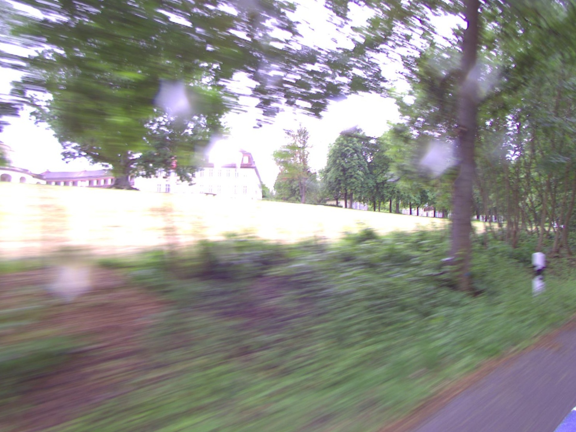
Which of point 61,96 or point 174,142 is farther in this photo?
point 174,142

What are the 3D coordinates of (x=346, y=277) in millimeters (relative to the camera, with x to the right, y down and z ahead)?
(1120, 1129, 7445)

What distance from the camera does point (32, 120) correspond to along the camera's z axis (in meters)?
6.22

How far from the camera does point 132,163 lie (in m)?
55.7

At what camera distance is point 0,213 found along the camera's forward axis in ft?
45.9

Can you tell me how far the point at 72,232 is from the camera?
36.5ft

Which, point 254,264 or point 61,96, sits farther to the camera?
point 254,264

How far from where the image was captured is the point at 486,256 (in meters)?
9.85

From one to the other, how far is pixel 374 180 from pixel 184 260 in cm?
7055

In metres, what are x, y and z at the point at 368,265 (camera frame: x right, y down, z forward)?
(1.62, 0.97, 7.90)

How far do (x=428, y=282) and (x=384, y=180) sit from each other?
2680 inches

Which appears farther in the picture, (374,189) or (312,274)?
(374,189)

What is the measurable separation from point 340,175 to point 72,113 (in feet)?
224

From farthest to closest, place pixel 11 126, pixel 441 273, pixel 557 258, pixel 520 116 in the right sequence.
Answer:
pixel 557 258 > pixel 520 116 > pixel 441 273 > pixel 11 126

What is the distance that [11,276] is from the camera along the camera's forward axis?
4909 millimetres

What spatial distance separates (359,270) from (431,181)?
7.48 metres

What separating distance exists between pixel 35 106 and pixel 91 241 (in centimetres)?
363

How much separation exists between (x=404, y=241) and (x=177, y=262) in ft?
19.0

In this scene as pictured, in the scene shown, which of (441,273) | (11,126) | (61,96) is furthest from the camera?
(441,273)

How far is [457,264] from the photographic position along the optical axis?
8.01m

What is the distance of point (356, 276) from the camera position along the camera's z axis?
23.8ft

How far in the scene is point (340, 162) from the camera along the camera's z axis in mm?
72866

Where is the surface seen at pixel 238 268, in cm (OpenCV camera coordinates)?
(-80, 83, 629)
